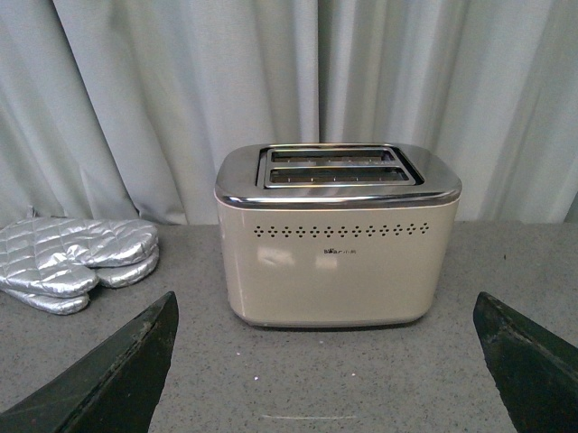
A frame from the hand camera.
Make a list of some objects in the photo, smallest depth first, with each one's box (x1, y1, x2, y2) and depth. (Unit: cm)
cream toaster: [215, 143, 461, 327], 34.7 cm
silver oven mitt: [0, 217, 159, 314], 48.6 cm
white curtain: [0, 0, 578, 226], 50.8 cm

